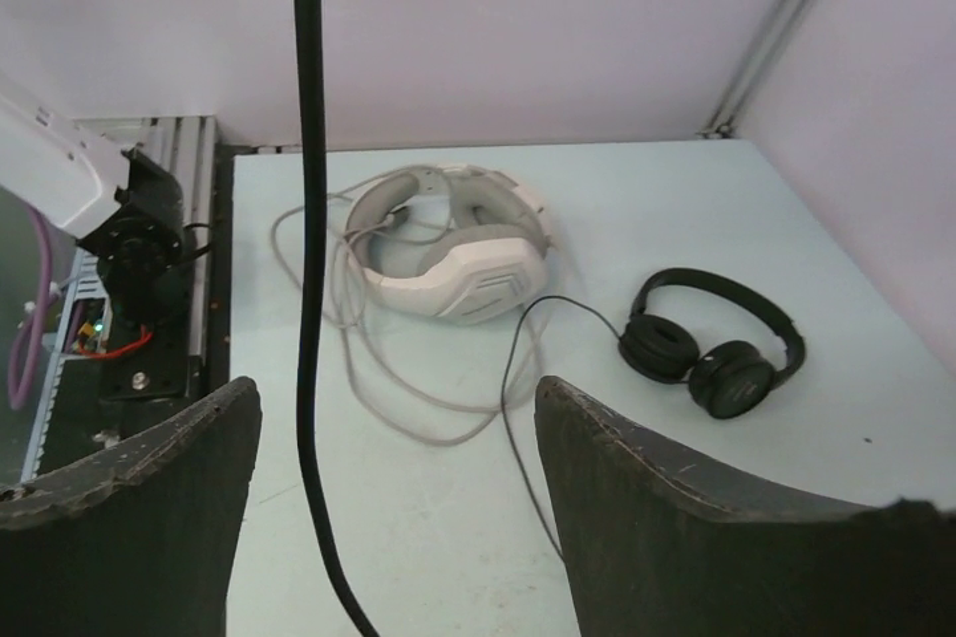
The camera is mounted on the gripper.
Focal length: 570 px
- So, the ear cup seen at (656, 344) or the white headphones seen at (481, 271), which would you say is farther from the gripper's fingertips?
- The ear cup.
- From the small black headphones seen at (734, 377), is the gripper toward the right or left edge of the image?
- Left.
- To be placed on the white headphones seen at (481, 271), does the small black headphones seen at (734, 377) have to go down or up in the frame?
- Up.
